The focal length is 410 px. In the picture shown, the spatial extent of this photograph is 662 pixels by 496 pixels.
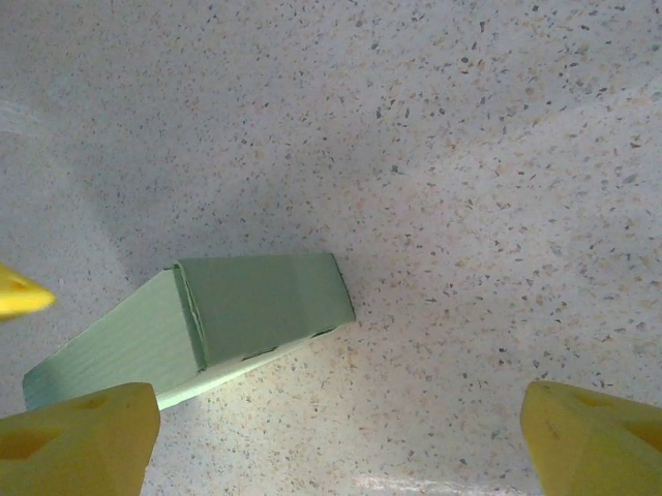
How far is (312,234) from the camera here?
236mm

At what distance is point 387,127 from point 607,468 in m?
0.18

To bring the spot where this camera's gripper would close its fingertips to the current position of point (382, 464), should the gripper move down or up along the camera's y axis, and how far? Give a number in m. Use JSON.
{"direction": "down", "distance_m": 0.077}

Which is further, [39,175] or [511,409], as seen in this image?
[39,175]

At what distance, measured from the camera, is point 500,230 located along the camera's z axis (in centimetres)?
17.9

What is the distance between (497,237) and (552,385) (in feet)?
0.35

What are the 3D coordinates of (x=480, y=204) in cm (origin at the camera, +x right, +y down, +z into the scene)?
(6.7, -2.2, 18.4)

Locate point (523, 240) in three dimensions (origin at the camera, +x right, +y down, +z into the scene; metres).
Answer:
(0.083, -0.005, 0.174)

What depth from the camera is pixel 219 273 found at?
15.5 centimetres

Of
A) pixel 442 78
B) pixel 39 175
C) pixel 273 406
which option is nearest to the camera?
pixel 442 78

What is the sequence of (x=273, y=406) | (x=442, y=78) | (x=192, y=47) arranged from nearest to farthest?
(x=442, y=78)
(x=273, y=406)
(x=192, y=47)

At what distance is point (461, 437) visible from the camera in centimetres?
18.9

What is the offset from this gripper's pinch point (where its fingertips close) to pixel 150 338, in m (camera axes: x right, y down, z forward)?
(-0.069, -0.002, 0.058)

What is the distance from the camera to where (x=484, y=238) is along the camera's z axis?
18.3 centimetres

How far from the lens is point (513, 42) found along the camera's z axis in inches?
6.94

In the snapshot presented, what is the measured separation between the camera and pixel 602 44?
0.520ft

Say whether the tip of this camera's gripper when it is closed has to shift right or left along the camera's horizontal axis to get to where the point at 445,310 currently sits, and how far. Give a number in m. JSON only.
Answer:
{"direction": "right", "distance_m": 0.052}

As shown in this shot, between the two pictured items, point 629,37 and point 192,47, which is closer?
point 629,37

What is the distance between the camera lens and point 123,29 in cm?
34.6

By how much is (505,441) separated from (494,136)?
0.446ft

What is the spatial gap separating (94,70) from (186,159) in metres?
0.17

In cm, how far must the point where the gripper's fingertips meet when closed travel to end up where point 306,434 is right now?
16.3

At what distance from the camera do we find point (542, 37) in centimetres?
17.0

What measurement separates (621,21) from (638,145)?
0.161ft

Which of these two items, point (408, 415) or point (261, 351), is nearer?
point (261, 351)

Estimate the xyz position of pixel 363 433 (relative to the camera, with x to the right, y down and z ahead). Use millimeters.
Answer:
(17, 98, 218)

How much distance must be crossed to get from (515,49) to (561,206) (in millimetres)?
72
